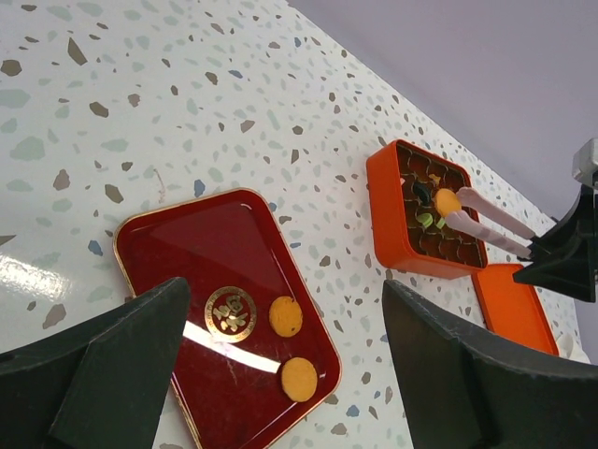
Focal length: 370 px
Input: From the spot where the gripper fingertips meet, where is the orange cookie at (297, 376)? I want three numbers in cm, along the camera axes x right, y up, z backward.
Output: (0.1, -12.8, -22.4)
